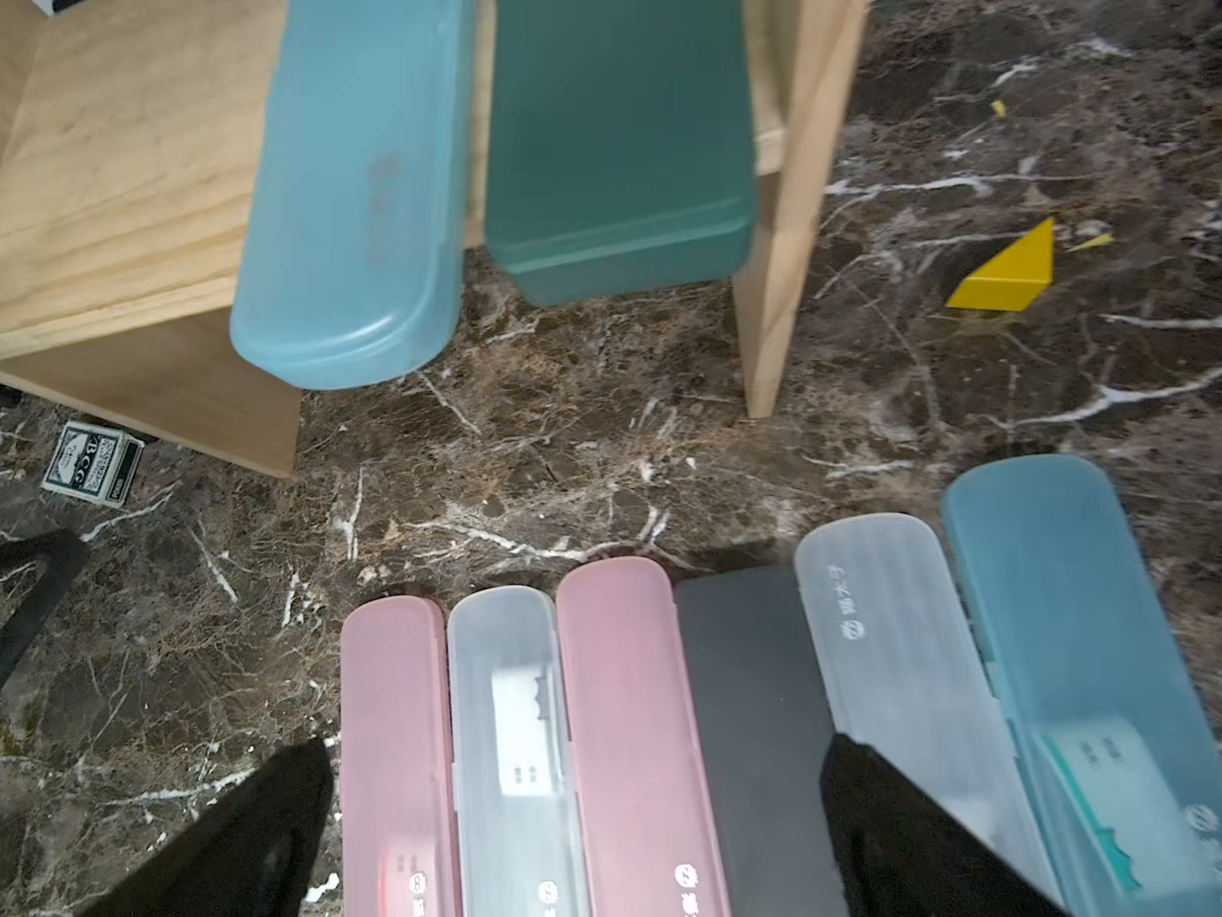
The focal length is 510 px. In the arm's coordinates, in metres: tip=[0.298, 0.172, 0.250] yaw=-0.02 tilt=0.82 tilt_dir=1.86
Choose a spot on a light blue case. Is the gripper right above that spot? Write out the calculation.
Light blue case: pixel (344, 313)
Going straight down, the gripper lands at: (689, 683)
Offset right in the picture ~ -0.071 m
Offset up in the picture ~ 0.105 m
Picture right, in the arm's axes = (cos(yaw), sin(yaw)) = (cos(-0.02), sin(-0.02)) = (1.000, -0.020)
Picture up, in the arm's axes = (-sin(yaw), cos(yaw)) = (0.020, 1.000)
Move = offset right * picture right + offset up * picture up = -0.071 * (1.000, -0.020) + 0.105 * (0.020, 1.000) = (-0.069, 0.106) m
New position = tip + move = (0.298, 0.172) + (-0.069, 0.106) = (0.229, 0.278) m
Length of the move = sqrt((-0.069)**2 + 0.106**2) = 0.126 m
Lined up (within 0.02 m)? 0.126 >= 0.02, so no
